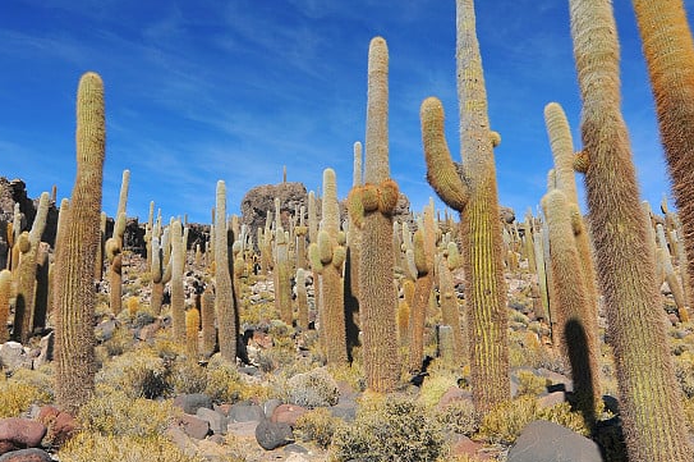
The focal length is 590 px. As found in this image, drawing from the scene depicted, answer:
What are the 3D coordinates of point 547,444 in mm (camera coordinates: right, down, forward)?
(2314, 2478, 7114)

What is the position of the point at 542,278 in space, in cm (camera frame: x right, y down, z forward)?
(699, 169, 2186)

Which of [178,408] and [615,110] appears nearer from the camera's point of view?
[615,110]

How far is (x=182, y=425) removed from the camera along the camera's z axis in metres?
9.07

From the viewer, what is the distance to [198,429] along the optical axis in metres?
8.98

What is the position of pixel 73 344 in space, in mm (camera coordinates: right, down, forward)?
(-4303, 1790, 9050)

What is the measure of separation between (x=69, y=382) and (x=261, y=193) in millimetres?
53147

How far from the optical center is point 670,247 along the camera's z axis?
1738 inches

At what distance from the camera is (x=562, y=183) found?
1205cm

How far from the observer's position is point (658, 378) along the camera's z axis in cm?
603

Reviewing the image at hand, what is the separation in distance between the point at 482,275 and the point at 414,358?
7119 mm

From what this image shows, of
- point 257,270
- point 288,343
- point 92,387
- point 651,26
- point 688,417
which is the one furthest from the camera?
point 257,270

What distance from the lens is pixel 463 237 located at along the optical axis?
363 inches

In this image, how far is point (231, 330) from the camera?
16.6 metres

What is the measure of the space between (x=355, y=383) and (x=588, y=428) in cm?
538

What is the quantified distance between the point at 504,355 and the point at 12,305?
2396 cm

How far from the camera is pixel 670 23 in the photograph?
618 centimetres

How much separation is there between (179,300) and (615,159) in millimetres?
15349

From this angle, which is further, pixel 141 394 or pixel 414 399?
pixel 141 394

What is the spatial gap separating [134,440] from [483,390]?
487cm

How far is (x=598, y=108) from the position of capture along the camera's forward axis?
667 centimetres

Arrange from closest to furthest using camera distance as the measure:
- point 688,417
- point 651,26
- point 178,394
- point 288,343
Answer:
point 651,26
point 688,417
point 178,394
point 288,343

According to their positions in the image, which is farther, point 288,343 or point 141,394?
point 288,343
